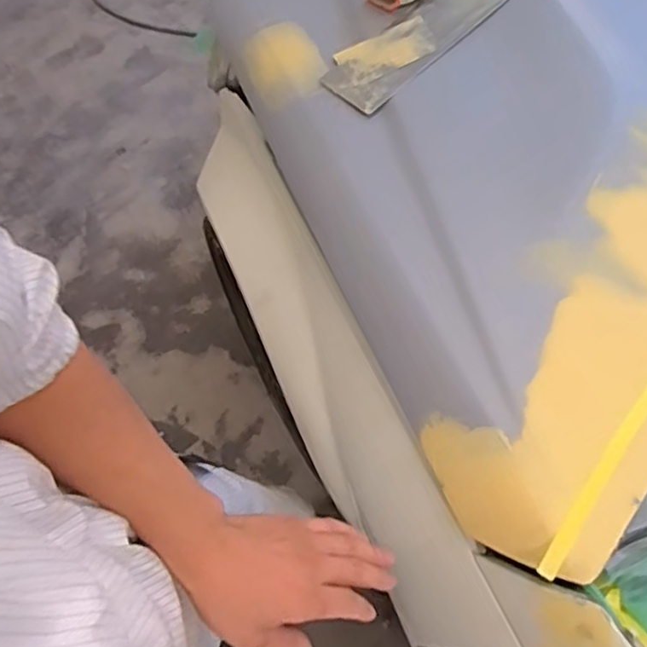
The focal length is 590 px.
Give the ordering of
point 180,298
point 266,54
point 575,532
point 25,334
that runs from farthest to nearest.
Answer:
point 180,298, point 266,54, point 575,532, point 25,334

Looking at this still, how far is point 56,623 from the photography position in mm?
260

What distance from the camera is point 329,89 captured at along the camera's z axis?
740 mm

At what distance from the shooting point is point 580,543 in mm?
523

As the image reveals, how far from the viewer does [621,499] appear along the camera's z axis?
525 mm

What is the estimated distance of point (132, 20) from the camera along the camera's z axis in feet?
5.987

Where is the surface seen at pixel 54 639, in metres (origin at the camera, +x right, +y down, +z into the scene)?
(-0.101, 0.119, 0.257)

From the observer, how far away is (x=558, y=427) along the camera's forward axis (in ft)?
1.812

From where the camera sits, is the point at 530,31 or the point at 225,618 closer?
the point at 225,618

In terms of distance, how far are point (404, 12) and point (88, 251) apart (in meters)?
1.102

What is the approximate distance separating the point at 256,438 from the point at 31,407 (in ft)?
3.404

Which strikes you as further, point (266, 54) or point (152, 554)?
point (266, 54)

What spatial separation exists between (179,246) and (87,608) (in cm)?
140.4

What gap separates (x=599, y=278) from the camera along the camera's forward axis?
0.593 metres

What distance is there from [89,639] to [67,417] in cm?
15.7

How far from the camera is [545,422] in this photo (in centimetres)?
55.6

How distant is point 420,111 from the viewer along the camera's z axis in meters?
0.707

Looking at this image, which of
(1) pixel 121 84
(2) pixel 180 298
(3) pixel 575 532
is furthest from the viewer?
(1) pixel 121 84

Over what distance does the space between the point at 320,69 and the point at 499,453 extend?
1.757 ft

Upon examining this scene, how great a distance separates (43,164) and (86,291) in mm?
394

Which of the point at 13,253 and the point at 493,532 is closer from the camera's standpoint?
the point at 13,253

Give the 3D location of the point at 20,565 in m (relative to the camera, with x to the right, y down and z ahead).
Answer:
(-0.114, 0.091, 0.257)

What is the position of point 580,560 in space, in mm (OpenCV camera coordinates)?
(226, 205, 520)
